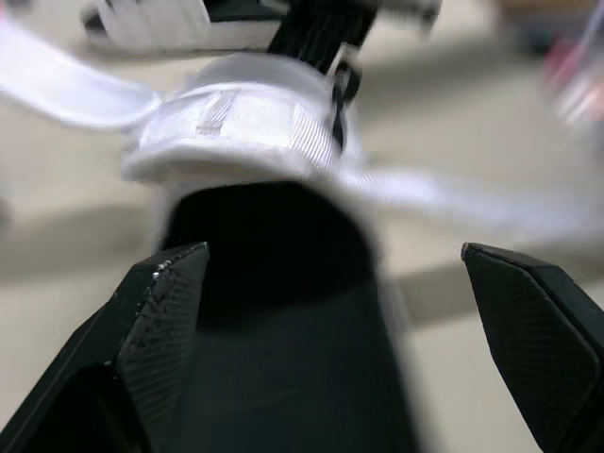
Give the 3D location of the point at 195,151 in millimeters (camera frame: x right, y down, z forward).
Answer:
(-30, -20, 102)

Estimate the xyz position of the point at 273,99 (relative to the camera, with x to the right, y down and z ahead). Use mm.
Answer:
(-10, -40, 116)

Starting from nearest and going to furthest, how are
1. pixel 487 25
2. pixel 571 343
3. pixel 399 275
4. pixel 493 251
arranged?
pixel 571 343, pixel 493 251, pixel 399 275, pixel 487 25

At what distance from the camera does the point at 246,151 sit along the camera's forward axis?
100 mm

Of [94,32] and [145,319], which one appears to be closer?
[145,319]

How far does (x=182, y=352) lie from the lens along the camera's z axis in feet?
0.252

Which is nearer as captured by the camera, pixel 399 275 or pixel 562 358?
pixel 562 358

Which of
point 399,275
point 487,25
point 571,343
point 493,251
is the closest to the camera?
point 571,343

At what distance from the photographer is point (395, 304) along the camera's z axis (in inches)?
5.61

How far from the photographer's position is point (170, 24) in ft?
1.041

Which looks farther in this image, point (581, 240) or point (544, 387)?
point (581, 240)

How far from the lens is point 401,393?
11.9 centimetres

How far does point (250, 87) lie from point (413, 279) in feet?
0.311

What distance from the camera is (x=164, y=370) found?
0.067 meters

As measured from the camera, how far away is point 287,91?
12.4 cm

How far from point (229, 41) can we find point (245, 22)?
0.023 meters

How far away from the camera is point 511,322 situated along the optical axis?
77 millimetres

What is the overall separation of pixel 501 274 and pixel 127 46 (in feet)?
1.218

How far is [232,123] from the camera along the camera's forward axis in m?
0.106

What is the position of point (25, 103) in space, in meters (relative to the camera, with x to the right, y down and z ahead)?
(-0.110, -0.048, 0.144)

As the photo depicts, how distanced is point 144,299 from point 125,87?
0.447 ft

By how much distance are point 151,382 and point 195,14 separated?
1.071ft

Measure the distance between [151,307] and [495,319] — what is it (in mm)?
74
